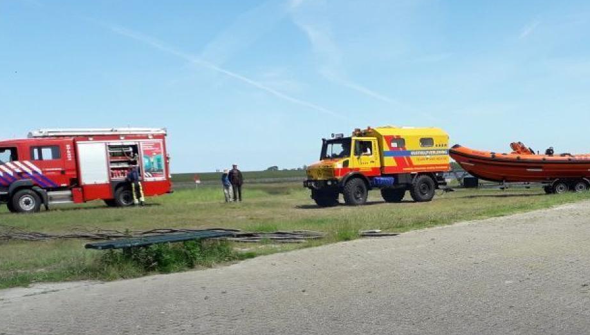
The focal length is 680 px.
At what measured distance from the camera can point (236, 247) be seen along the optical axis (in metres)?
12.8

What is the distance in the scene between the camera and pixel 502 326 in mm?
6259

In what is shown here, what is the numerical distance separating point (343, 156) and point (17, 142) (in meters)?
12.7

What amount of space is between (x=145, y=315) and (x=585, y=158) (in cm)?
2590

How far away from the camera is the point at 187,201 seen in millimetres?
32706

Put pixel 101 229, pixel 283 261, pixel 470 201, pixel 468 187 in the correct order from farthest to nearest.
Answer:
1. pixel 468 187
2. pixel 470 201
3. pixel 101 229
4. pixel 283 261

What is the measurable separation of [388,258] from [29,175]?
2040cm

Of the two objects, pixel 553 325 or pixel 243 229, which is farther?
pixel 243 229

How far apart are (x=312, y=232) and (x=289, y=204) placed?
14.2 meters

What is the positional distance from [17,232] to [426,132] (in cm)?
1677

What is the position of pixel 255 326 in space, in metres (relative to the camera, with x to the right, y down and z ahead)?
(-0.38, 1.53, 6.61)

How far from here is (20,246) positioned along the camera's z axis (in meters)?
14.3

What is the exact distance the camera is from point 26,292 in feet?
29.1

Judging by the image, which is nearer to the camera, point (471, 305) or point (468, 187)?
point (471, 305)

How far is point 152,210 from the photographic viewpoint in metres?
25.7

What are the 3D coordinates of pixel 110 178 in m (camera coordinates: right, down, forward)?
(-7.71, 0.44, 28.66)

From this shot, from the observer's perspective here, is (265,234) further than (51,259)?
Yes

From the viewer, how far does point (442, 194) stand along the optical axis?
108ft

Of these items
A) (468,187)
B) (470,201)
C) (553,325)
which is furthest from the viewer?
(468,187)

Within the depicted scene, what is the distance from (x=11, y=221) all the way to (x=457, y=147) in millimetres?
18441

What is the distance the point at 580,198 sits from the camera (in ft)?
72.1

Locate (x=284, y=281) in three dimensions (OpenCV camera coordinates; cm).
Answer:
(-13, 149, 889)

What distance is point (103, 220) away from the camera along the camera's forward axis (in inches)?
838
